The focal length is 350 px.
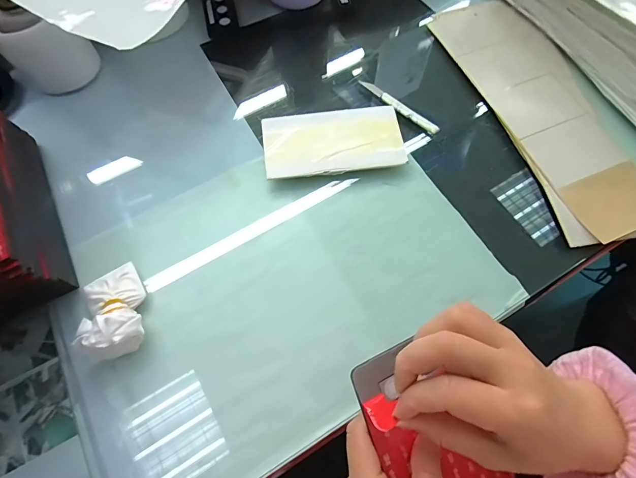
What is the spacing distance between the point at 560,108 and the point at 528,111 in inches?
1.51

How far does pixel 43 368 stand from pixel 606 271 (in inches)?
35.67

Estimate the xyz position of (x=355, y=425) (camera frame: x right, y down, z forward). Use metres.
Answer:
(0.025, 0.124, 0.233)

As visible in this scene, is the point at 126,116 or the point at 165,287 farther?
the point at 126,116

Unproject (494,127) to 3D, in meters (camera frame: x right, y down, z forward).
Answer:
(0.200, -0.126, 0.400)

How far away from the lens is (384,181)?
0.375 m

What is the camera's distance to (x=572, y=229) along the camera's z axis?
1.130 feet

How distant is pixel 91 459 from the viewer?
28.3cm

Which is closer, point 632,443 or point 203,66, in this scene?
point 632,443

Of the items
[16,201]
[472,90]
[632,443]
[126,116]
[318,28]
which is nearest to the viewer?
[632,443]

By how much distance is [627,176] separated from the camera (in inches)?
13.94

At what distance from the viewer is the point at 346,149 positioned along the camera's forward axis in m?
0.373

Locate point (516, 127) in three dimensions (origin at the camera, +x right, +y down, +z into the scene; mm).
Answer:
(264, -148, 468)

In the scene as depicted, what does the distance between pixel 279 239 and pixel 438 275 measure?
16.0 centimetres

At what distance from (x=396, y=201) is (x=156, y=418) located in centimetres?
29.8

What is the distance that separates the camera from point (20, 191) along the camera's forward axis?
0.317m

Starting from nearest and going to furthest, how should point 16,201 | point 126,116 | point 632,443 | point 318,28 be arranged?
point 632,443, point 16,201, point 126,116, point 318,28

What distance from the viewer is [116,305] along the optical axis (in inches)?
12.19

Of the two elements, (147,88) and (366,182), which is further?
(147,88)

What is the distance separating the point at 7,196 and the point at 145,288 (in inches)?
5.20

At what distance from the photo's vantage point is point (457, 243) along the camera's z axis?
35.3 cm

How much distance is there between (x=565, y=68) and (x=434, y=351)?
0.421 metres

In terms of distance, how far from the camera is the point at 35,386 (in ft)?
1.001
